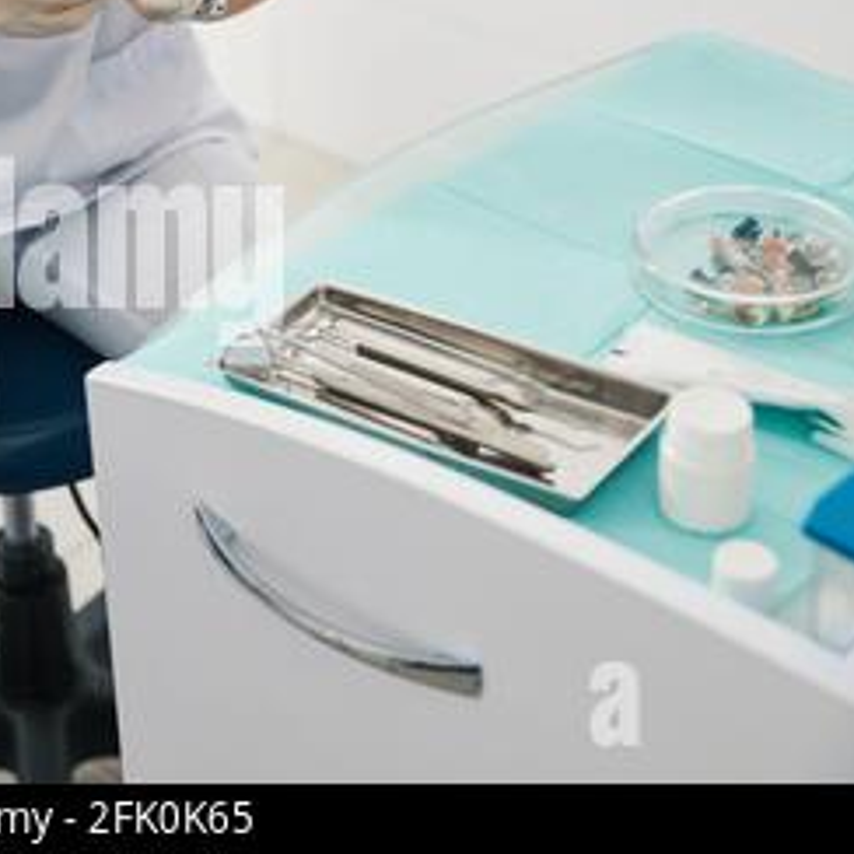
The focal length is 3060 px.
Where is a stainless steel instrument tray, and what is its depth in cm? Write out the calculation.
Location: (449, 393)
Opposite edges: (243, 337), (642, 442)
Span in the image = √((642 - 243)² + (442 - 337)²) = 413 px
Physical span ≈ 18.3 cm
Depth = focal length × physical span / span in the image = 3060 × 18.3 / 413 = 135.6 cm
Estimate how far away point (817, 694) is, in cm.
119.8
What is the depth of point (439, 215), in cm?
148.0
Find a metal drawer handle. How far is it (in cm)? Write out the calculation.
Location: (327, 631)
Opposite edges: (194, 512), (474, 698)
Span in the image = √((474 - 194)² + (698 - 512)²) = 336 px
Physical span ≈ 14.6 cm
Depth = focal length × physical span / span in the image = 3060 × 14.6 / 336 = 133.0 cm
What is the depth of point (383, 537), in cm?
131.4
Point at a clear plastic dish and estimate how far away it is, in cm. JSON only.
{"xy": [754, 260], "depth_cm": 141.7}
